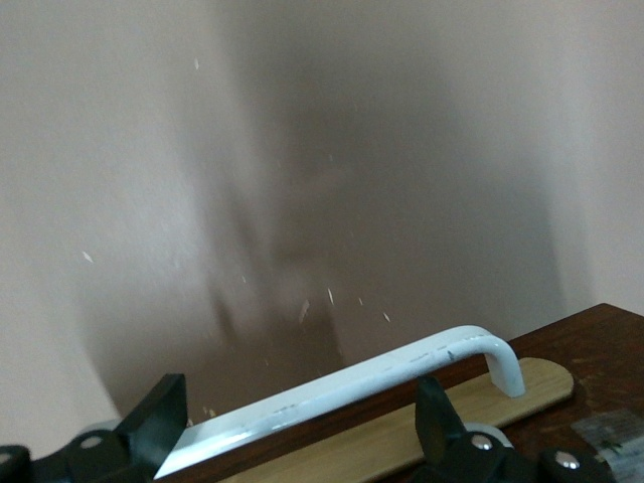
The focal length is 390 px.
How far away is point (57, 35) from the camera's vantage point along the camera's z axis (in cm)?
24.0

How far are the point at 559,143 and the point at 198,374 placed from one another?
336 mm

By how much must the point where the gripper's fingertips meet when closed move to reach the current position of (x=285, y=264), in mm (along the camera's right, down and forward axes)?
(-19, -49, 127)

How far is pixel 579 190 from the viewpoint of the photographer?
1.047 ft

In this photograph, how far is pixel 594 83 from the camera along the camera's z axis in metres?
0.303

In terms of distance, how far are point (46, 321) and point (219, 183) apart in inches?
6.12

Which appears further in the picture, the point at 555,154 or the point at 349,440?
the point at 555,154

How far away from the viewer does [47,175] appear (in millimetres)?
254

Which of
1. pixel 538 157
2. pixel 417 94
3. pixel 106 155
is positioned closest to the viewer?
pixel 106 155

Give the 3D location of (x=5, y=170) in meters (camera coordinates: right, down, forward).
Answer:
(-0.206, -0.049, 0.250)

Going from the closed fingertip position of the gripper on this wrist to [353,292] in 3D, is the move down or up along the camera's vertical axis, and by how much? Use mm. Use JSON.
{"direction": "up", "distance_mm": 26}

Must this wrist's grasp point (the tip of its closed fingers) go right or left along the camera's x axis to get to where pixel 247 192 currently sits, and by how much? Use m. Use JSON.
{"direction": "left", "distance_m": 0.045}

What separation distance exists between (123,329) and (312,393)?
19.5 centimetres

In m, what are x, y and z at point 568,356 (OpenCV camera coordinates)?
(0.125, 0.057, 0.199)

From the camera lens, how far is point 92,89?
249mm

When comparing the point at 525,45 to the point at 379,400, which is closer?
the point at 379,400

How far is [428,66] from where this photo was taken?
0.281m

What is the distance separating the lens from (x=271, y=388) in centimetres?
30.7

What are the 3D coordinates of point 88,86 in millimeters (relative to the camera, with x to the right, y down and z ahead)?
(-152, -103, 248)

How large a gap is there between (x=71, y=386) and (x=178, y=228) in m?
0.142

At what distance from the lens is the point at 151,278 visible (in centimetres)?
27.8

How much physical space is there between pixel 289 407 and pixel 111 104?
0.226 meters

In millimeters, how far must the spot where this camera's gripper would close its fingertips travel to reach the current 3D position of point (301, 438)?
33

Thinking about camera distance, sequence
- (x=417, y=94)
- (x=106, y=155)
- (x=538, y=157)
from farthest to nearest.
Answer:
(x=538, y=157), (x=417, y=94), (x=106, y=155)

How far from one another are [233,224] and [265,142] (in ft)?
0.205

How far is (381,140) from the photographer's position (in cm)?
28.6

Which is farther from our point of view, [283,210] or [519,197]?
[519,197]
